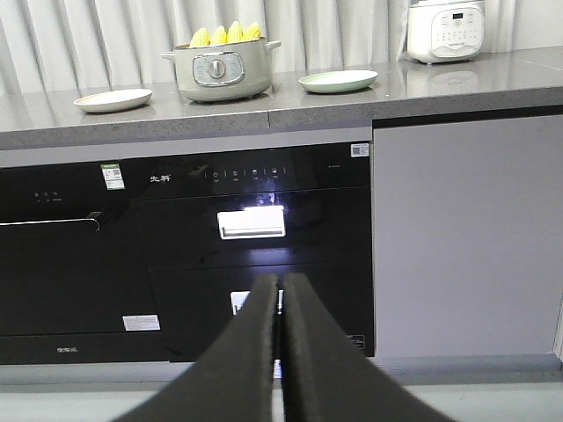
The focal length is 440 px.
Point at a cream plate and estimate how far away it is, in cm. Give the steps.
Location: (89, 105)
Endpoints: (76, 106), (150, 95)
Apparent size = sqrt((150 - 76)**2 + (106 - 95)**2) = 75 px
Real size ~ 17.9 cm
Depth = focal length * real size / apparent size = 440 * 17.9 / 75 = 105.0 cm
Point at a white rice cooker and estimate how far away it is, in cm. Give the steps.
Location: (446, 30)
Endpoints: (407, 31), (483, 31)
Apparent size = 483 - 407 = 76 px
Real size ~ 21.6 cm
Depth = focal length * real size / apparent size = 440 * 21.6 / 76 = 125.1 cm
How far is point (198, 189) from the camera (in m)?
1.047
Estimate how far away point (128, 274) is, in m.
1.159
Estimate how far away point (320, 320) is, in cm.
9.1
